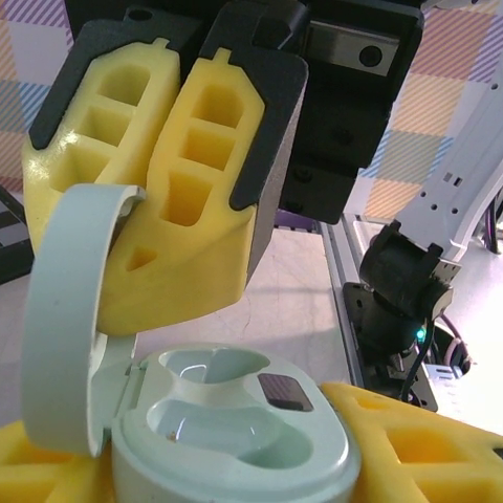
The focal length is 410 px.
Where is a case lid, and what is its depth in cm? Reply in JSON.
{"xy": [71, 361], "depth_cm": 5.4}
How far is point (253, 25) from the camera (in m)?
0.10
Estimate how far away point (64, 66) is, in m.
0.10
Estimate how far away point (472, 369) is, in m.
0.48
